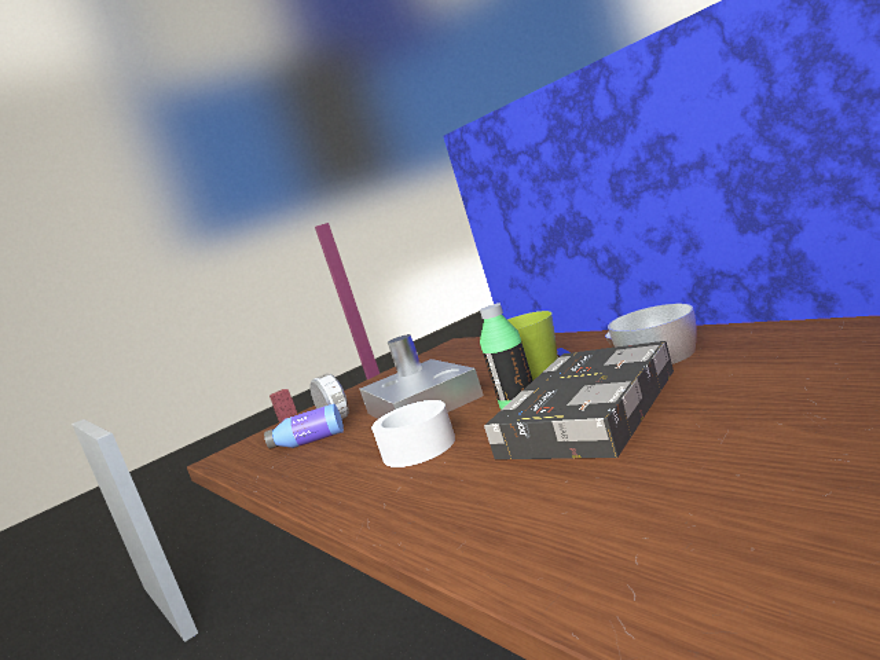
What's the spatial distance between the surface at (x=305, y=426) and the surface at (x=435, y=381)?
221 mm

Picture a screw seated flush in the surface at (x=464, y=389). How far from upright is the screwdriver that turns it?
90°

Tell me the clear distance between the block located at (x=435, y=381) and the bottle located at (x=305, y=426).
49 mm

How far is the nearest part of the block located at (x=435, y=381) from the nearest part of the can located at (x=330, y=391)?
26 mm

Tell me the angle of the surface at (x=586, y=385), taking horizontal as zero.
0°

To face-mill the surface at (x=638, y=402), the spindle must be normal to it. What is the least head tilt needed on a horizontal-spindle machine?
0°

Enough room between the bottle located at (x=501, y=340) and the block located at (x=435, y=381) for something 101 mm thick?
no

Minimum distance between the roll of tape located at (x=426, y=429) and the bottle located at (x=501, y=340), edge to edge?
82 mm

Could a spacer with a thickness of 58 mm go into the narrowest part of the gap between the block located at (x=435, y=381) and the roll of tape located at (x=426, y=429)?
no

